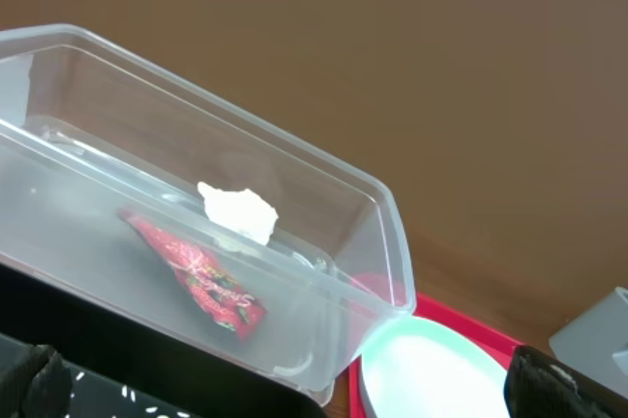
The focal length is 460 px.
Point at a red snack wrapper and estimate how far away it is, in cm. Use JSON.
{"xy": [233, 306], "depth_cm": 28.2}
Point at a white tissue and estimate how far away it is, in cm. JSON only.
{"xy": [238, 211], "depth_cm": 37.7}
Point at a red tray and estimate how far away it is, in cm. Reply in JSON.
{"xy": [499, 345], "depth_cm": 47.7}
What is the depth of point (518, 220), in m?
0.648
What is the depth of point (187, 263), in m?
0.270
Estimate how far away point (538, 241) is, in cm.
66.2
